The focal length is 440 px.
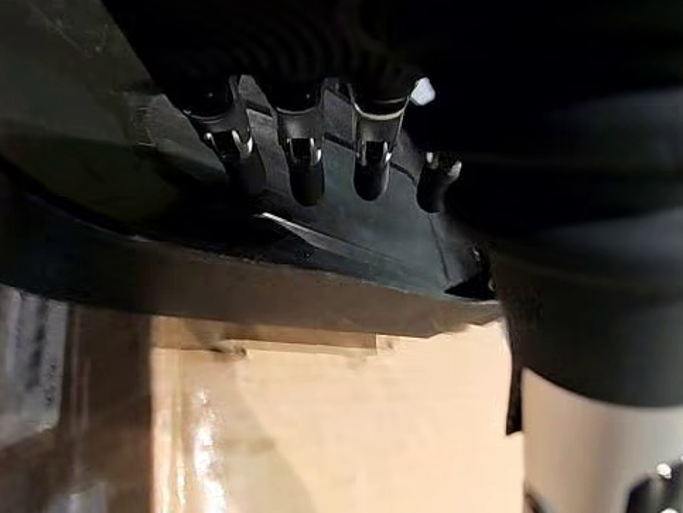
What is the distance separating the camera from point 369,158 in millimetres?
164

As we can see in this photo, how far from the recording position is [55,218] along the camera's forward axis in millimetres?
95

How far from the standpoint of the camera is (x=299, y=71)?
0.083m

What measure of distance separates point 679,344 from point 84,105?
16.1 centimetres

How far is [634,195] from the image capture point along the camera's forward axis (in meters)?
0.052

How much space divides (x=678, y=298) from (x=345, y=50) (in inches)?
2.32

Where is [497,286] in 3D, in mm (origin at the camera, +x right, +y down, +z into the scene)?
(25, 5, 71)

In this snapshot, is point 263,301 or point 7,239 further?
point 263,301

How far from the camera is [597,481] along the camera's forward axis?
0.220ft

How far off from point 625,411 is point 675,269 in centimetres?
2.2

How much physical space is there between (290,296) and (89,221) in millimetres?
63

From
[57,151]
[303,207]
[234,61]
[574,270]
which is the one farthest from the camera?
[303,207]

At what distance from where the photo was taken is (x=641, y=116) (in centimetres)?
4.9

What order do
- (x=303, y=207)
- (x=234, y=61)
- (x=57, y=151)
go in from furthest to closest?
(x=303, y=207) → (x=57, y=151) → (x=234, y=61)

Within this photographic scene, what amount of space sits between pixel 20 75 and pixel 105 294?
70 millimetres

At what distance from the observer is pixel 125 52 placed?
0.529 ft

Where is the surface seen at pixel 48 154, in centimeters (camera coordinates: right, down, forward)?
(-8.2, -2.8, 12.4)

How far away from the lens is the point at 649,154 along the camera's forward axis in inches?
1.95

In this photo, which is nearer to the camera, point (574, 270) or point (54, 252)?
point (574, 270)

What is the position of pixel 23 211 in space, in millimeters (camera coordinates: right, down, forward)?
(-68, -10, 93)

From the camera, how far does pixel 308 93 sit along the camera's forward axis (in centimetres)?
12.7

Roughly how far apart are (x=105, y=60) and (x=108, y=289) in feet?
0.283

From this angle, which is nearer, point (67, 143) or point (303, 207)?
point (67, 143)
